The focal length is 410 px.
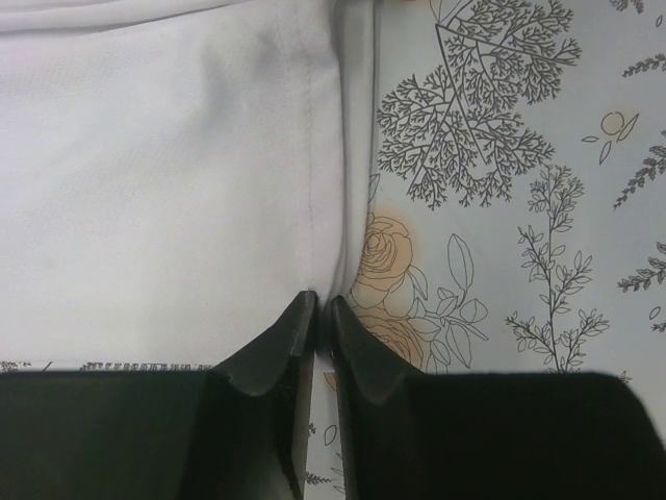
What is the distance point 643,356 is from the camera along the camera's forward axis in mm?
145

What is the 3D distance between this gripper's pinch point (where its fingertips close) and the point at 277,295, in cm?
1.7

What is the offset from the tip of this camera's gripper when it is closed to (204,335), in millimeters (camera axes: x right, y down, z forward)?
(-46, 14, 9)

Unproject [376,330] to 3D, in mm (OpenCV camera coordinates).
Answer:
(19, 29, 153)

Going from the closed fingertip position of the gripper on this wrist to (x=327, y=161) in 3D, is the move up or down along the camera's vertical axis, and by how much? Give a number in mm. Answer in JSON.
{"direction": "up", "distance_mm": 50}

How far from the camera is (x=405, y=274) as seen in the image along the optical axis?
0.149m

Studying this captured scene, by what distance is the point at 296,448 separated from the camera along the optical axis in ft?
0.317

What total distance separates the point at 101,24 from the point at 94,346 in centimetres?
12.2

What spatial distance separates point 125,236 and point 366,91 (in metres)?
0.105

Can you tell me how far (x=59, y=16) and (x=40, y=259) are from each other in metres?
0.091

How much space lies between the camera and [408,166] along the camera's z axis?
144 millimetres

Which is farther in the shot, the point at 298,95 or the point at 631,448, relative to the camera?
the point at 298,95

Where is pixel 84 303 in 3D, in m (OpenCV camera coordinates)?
(-0.096, 0.020, 0.162)

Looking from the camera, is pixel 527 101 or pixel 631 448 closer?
pixel 631 448

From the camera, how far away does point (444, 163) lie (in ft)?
0.467

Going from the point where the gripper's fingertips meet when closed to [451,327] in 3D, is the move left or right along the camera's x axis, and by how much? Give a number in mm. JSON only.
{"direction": "right", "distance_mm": 48}

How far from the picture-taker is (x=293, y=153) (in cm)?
14.6

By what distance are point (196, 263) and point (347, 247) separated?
0.058 m

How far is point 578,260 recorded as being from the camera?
0.143 meters

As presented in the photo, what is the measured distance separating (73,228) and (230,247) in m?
0.064

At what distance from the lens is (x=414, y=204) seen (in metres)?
0.145

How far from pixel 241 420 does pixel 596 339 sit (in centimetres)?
14.7

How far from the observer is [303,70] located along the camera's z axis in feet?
0.460

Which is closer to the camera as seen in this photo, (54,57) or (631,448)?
(631,448)

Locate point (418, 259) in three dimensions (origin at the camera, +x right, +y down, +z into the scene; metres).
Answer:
(0.034, 0.002, 0.148)
